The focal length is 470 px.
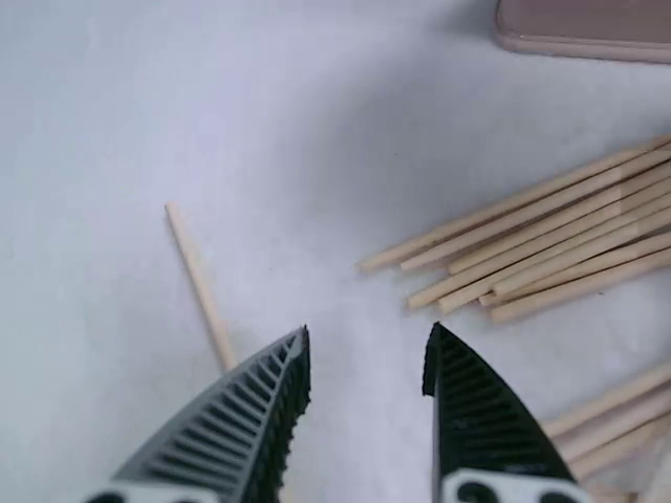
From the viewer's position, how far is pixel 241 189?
0.764ft

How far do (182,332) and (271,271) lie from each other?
4.7cm

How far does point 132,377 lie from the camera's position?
0.684 ft

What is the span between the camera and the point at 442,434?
0.293 feet

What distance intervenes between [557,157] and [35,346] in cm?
25.3

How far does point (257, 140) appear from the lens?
0.794 feet

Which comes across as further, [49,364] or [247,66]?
[247,66]

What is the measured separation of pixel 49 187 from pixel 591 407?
28.3cm

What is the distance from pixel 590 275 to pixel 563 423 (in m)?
0.054

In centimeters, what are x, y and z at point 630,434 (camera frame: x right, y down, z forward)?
(9.6, 5.9, 15.4)

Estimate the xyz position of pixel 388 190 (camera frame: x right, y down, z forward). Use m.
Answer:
(0.024, -0.028, 0.212)

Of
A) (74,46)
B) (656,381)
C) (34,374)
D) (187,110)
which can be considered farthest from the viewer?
(74,46)

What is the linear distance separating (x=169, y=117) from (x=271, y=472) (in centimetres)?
22.4

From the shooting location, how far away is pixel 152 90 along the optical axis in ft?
0.906

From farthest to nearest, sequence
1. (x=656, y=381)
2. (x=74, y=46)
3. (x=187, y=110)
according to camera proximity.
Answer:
1. (x=74, y=46)
2. (x=187, y=110)
3. (x=656, y=381)

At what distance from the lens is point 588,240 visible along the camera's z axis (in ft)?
0.585

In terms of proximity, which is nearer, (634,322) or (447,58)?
(634,322)

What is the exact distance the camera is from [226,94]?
0.260 m

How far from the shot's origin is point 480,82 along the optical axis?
0.727ft

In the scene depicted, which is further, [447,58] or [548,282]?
[447,58]

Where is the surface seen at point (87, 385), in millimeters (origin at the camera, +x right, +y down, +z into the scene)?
(-111, 60, 213)

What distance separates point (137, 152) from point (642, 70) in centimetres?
24.8

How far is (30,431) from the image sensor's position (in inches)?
8.33
